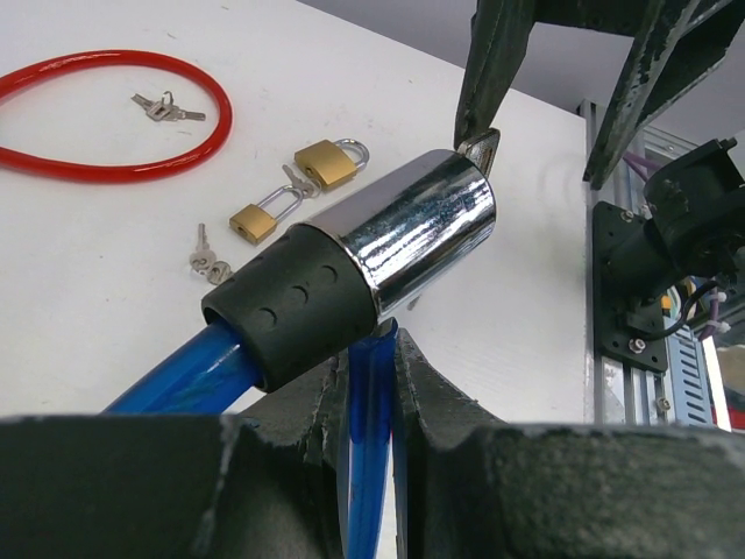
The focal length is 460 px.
Prompt: Judging by the image, how wide do you think the chrome cylinder at [420, 218] is (cm)? Number only.
Response: 2.4

Prompt: Pick the farther one: the chrome cylinder at [420, 218] or the key at [203, 259].
Response: key

